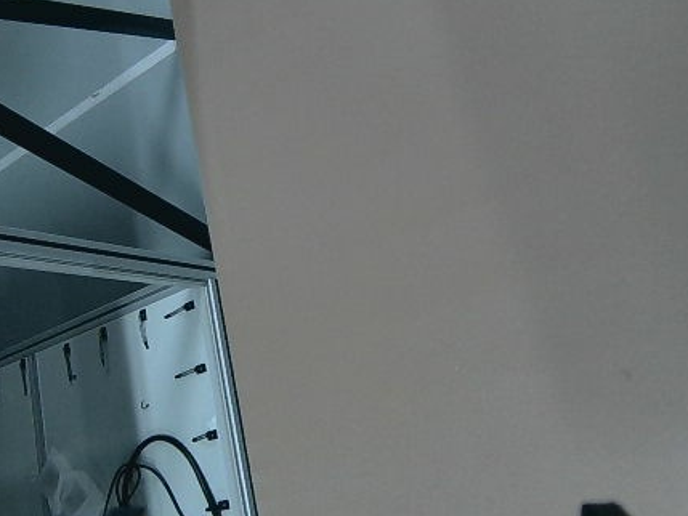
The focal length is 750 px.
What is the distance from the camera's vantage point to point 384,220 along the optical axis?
19.65 inches

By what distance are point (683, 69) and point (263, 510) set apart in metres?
0.386

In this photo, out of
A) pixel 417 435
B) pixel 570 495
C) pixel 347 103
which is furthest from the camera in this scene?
pixel 347 103

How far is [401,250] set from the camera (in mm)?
489

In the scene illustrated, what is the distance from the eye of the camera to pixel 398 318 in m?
0.485

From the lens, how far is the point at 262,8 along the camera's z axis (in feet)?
1.898

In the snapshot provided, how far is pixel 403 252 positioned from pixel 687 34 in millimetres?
203

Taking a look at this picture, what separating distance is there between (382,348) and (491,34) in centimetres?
21.2

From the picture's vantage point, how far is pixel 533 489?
423 millimetres

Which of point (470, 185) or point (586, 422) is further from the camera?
point (470, 185)

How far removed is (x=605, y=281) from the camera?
418mm

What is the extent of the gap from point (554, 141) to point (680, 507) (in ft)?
0.681

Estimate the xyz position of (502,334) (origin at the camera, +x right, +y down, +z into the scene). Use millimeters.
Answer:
(93, 45, 446)

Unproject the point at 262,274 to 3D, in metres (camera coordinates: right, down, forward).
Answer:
(-0.060, 0.012, 0.546)

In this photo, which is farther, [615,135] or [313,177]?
[313,177]

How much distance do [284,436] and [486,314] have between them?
0.559 ft

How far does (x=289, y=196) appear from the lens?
54.2 centimetres

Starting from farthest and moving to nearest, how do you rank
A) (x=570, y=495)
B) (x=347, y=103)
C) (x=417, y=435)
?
(x=347, y=103)
(x=417, y=435)
(x=570, y=495)

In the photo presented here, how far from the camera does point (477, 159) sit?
470 millimetres

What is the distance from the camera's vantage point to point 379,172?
506mm

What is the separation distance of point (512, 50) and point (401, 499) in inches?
11.30

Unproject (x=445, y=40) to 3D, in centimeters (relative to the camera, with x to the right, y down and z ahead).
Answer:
(6.6, -14.2, 49.2)

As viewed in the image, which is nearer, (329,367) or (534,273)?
(534,273)
